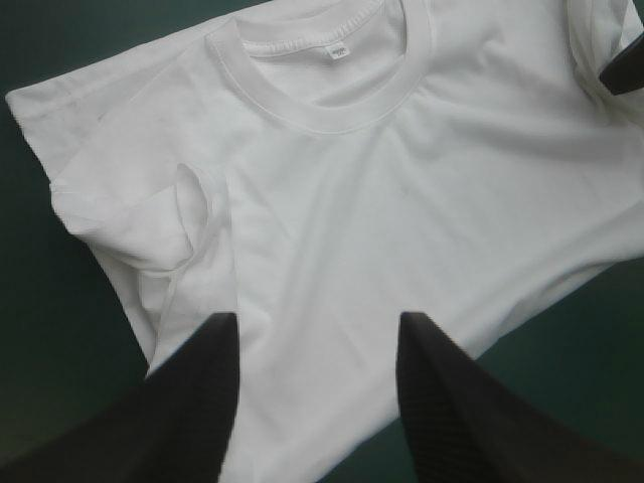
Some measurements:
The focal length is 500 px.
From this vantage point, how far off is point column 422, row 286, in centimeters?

Looks like 37.2 centimeters.

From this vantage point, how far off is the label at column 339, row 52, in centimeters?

Looks like 39.9 centimeters.

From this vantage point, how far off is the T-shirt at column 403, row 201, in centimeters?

Looks like 38.3 centimeters.

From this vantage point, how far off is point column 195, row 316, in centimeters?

Looks like 31.5 centimeters.

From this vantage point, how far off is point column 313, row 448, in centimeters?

Looks like 33.4 centimeters.

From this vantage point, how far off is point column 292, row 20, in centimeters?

Looks like 40.1 centimeters.

